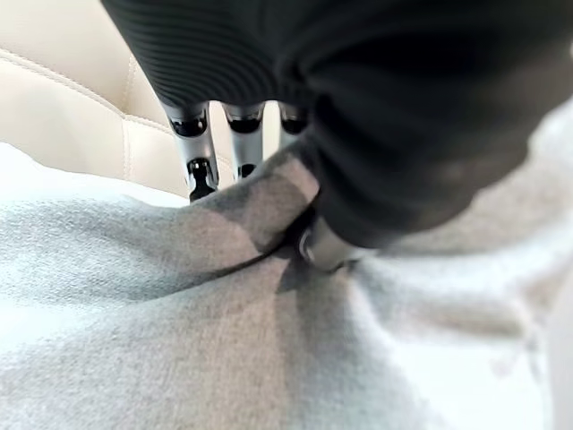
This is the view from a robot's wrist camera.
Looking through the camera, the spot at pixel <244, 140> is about 0.136 m away.
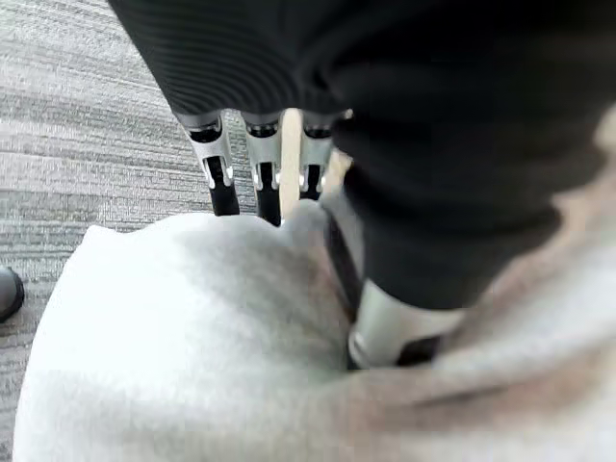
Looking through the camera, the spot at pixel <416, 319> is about 0.066 m away.
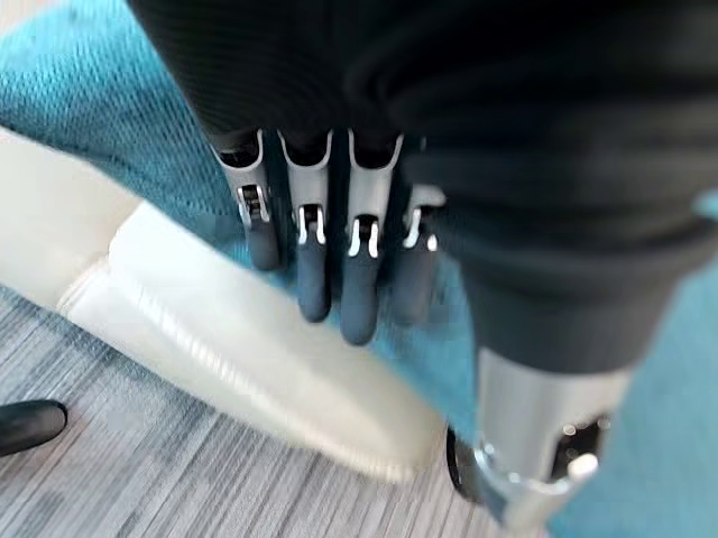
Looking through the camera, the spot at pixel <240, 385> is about 0.226 m away.
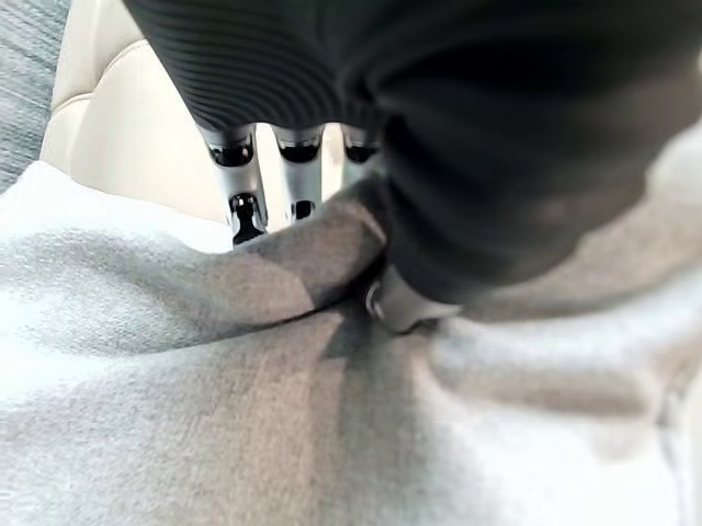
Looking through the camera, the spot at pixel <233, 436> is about 0.084 m away.
